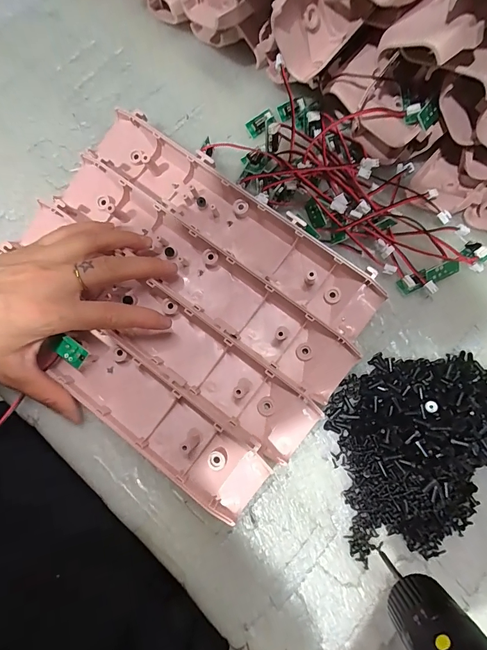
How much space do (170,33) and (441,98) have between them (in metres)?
0.281

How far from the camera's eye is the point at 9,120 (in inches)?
13.16

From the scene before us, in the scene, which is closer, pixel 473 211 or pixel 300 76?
pixel 300 76

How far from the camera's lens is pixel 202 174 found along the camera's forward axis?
0.312 m

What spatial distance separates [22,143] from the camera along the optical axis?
32.8 centimetres

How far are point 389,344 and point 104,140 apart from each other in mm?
307

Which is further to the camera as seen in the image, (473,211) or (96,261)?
(473,211)

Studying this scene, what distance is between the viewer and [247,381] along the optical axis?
278 millimetres

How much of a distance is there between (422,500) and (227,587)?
0.143 metres

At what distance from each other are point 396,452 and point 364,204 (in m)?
0.185

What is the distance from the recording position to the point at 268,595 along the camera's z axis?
239 millimetres

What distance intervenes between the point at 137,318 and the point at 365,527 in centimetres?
21.4

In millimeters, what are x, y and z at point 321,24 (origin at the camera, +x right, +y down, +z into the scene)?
(56, -217, 260)

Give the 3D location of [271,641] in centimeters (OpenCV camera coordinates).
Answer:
(1.8, 20.5, 23.3)

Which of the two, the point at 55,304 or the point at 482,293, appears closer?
the point at 55,304

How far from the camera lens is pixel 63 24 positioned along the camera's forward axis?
1.232 ft

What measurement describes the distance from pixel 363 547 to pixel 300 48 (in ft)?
1.138

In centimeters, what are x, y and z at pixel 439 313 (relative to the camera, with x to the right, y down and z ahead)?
(16.1, -0.9, 29.5)

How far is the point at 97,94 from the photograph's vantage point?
13.58 inches

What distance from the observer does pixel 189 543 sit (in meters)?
0.249

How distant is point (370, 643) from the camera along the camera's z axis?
0.236m
